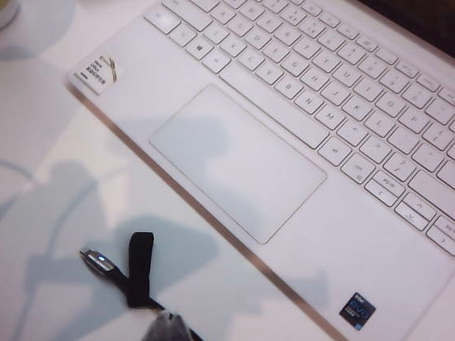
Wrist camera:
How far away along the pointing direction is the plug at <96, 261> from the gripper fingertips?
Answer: Around 4.4 inches.
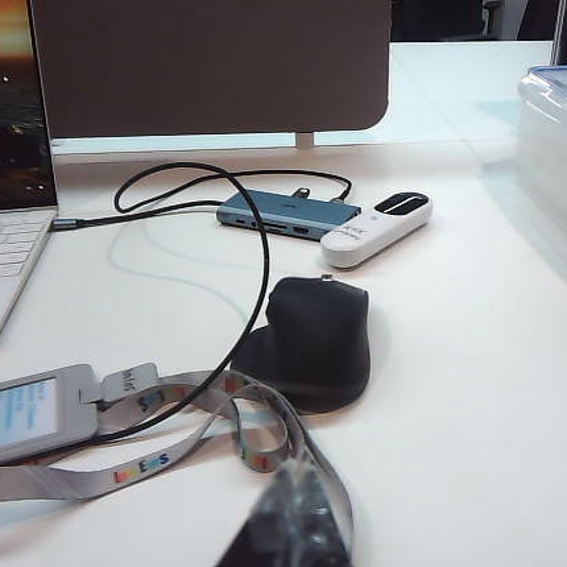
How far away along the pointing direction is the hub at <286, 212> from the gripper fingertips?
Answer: Around 16.0 inches.
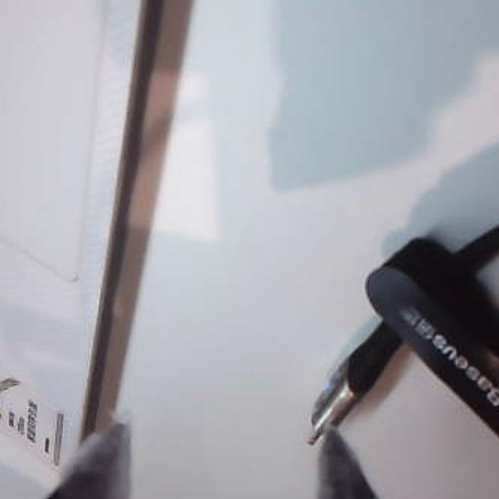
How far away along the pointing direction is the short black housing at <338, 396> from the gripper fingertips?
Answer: Around 1.2 inches.
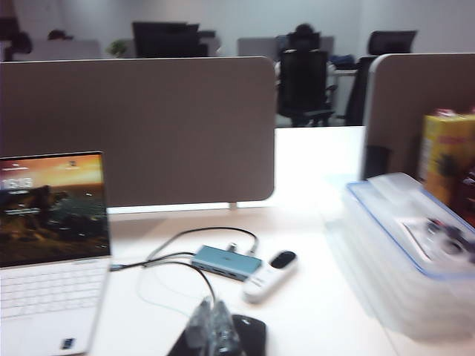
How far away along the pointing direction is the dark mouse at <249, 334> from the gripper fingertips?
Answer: Around 7.8 inches.
